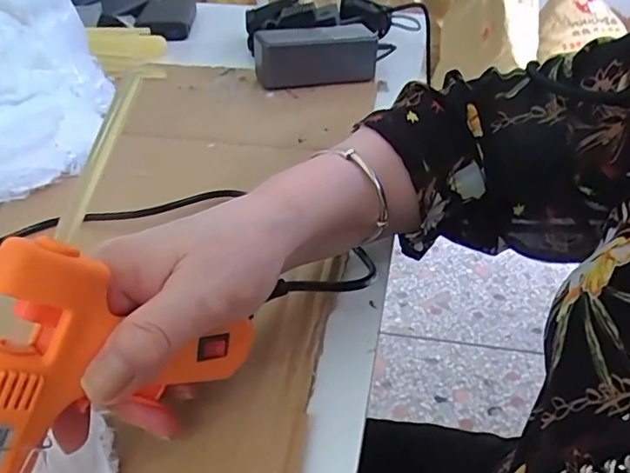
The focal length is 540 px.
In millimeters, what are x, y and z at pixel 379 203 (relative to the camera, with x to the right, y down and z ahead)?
(36, -18, 302)

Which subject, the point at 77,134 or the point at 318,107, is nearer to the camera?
the point at 77,134

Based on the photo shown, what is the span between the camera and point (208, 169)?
467 millimetres

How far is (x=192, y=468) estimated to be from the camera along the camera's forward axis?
0.23 metres

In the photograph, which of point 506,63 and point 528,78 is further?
point 506,63

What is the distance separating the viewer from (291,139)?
19.51 inches

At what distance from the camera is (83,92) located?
1.713 feet

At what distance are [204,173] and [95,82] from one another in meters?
0.17

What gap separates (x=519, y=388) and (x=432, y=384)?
0.20 m

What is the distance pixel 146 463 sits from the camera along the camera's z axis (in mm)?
233

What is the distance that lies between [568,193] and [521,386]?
1073 mm

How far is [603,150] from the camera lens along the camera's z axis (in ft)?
0.92

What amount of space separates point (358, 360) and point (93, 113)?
0.35 metres

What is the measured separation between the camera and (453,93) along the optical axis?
0.34m

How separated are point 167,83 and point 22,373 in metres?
0.49

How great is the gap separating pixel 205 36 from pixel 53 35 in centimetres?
31.9

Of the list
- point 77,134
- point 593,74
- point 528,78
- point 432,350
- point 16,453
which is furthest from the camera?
point 432,350

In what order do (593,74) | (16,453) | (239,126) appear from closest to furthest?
(16,453), (593,74), (239,126)

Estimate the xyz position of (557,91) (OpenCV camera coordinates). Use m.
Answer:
(0.132, -0.079, 0.296)

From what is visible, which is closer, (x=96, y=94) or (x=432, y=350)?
(x=96, y=94)

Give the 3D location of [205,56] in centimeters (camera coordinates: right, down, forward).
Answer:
(-16.6, -27.3, 82.5)

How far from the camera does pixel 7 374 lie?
0.582 ft

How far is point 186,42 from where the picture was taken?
78.4cm
